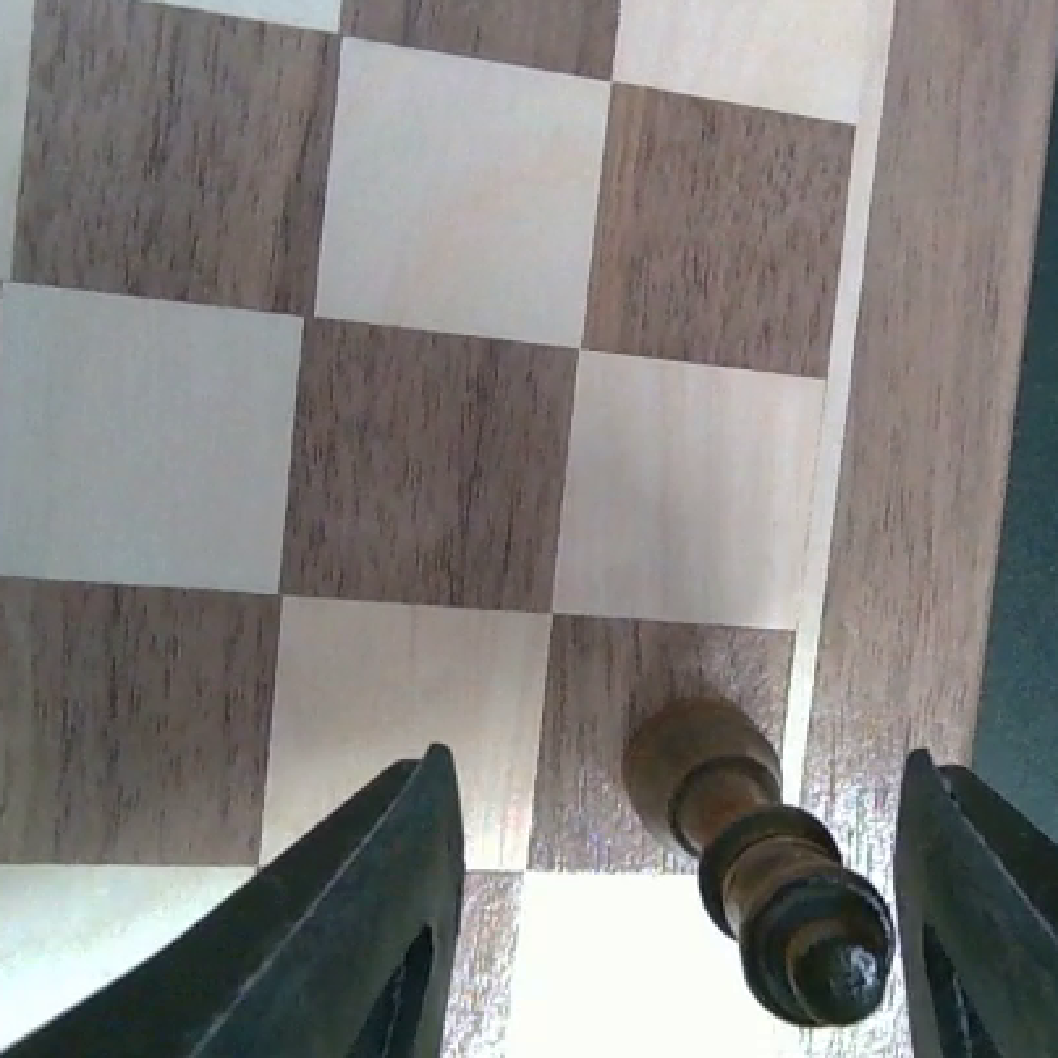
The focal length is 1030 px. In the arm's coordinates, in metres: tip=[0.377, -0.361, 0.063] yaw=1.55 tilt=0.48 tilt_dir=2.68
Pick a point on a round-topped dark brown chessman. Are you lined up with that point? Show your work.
Round-topped dark brown chessman: pixel (810, 925)
Going straight down, the gripper lands at: (683, 817)
Error right in the picture: about 0.006 m
Error up in the picture: about -0.002 m
Picture right, in the arm's axes = (cos(yaw), sin(yaw)) = (cos(1.55), sin(1.55)) = (0.021, 1.000)
Picture up, in the arm's axes = (-sin(yaw), cos(yaw)) = (-1.000, 0.021)
Move = error right * picture right + error up * picture up = 0.006 * (0.021, 1.000) + (-0.002) * (-1.000, 0.021) = (0.002, 0.006) m
New position = tip + move = (0.377, -0.361) + (0.002, 0.006) = (0.379, -0.355) m
Distance to move = sqrt(0.002^2 + 0.006^2) = 0.006 m
Lined up (within 0.02 m)? 0.006 < 0.02, so yes
